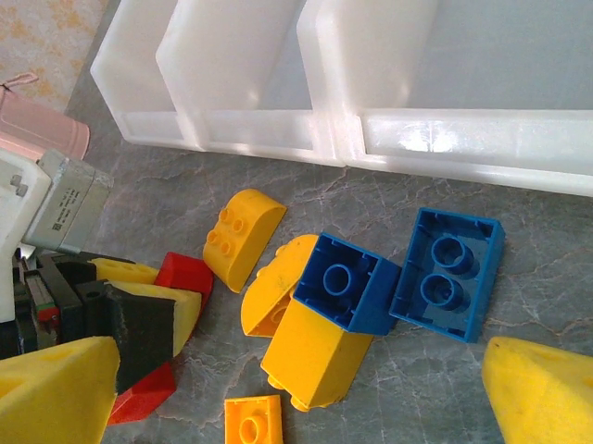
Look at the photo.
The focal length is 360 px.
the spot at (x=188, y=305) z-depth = 21.3 centimeters
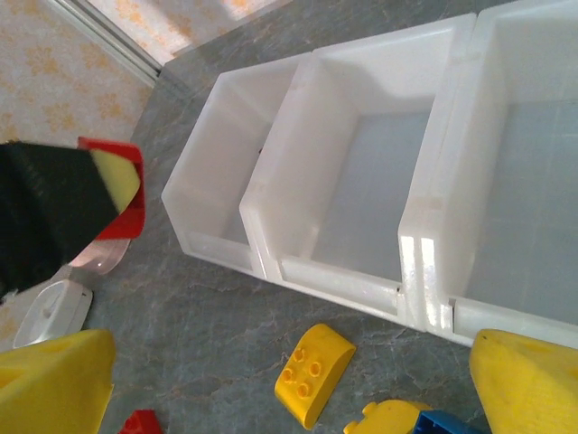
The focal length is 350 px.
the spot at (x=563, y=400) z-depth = 6.4 centimeters
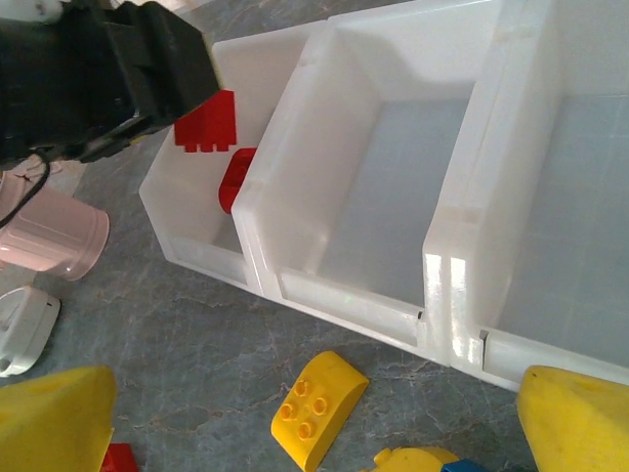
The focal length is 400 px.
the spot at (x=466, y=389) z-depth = 20.5 centimeters
